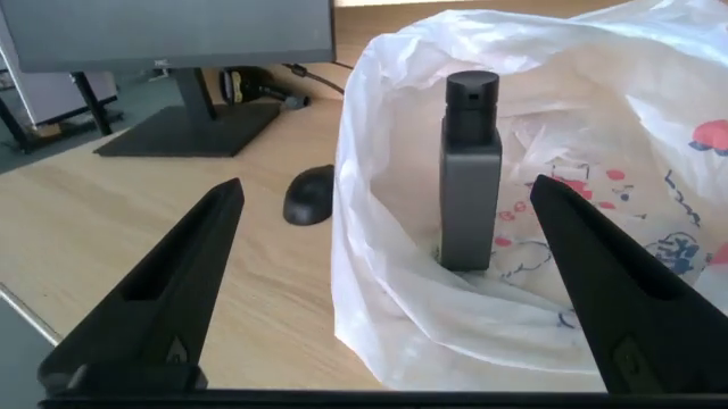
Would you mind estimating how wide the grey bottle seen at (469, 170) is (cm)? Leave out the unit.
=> 3.7
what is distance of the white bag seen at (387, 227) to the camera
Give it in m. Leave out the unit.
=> 0.246
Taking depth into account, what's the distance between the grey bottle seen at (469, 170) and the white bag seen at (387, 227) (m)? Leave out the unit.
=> 0.064
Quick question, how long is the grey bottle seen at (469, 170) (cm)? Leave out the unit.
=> 14.1
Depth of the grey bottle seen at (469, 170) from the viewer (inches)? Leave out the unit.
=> 9.3
